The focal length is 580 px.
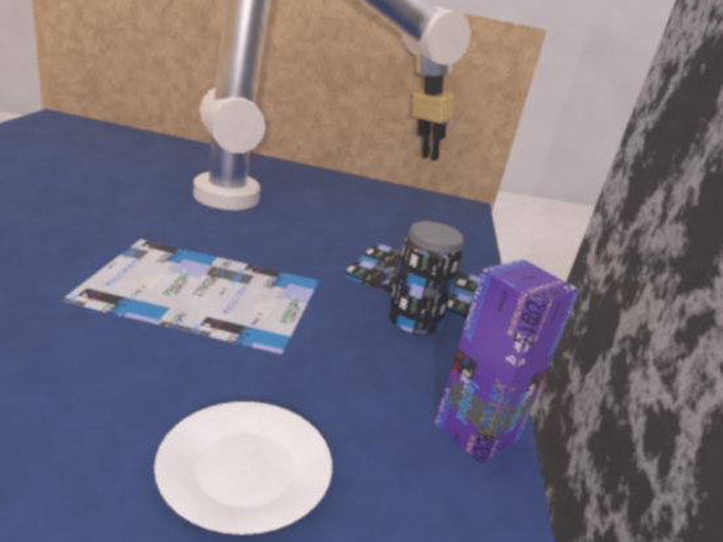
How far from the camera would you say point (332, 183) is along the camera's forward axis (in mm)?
1345

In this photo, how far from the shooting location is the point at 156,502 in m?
0.507

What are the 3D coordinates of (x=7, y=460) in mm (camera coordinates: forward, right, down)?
(519, -320, 171)

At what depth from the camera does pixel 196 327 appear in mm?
751

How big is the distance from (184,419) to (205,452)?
43 millimetres

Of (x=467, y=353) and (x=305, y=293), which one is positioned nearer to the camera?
(x=467, y=353)

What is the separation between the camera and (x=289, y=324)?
79.3cm

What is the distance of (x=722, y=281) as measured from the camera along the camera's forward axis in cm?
80.6

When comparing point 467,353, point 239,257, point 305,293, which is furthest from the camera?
point 239,257

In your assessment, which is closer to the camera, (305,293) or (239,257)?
(305,293)

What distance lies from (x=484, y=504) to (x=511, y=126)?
0.979 m

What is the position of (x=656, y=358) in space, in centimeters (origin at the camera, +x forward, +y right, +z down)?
(93.8, 48.4, 14.4)

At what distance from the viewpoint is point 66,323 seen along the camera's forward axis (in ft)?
2.334

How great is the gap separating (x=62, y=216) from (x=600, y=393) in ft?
3.396

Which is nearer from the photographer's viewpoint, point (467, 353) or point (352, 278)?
point (467, 353)

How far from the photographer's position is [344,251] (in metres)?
1.032

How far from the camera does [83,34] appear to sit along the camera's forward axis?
4.516 ft

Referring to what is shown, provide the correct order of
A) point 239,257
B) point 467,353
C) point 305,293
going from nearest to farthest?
point 467,353 → point 305,293 → point 239,257

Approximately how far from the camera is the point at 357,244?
1066 millimetres

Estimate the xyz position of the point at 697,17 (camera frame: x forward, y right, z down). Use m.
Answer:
(1.082, 0.625, -0.471)

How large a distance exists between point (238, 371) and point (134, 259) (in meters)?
0.308

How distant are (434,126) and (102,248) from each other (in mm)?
717

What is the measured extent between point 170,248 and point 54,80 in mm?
802
